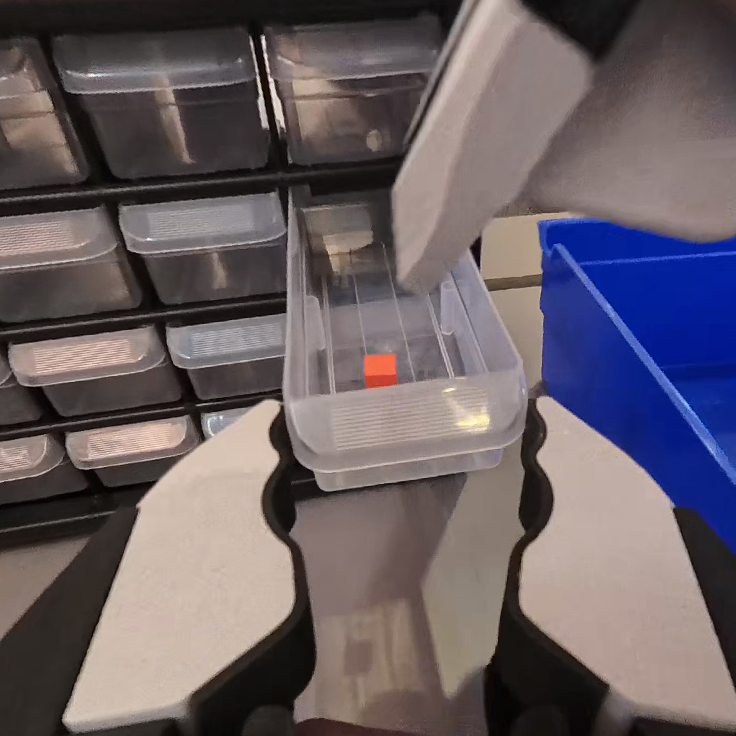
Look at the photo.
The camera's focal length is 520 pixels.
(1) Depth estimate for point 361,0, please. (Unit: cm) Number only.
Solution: 16.6
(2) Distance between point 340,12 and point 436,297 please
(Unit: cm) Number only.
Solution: 8.5
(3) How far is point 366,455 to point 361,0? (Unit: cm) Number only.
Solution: 13.2
